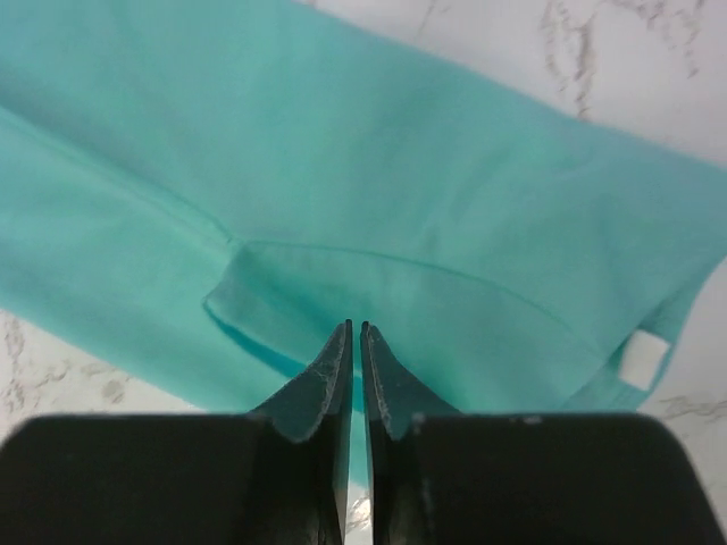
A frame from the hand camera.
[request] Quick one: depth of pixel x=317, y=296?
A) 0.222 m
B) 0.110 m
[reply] A)
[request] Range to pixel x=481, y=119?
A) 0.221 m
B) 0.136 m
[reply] A)
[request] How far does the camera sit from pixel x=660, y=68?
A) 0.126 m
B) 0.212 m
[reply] B)
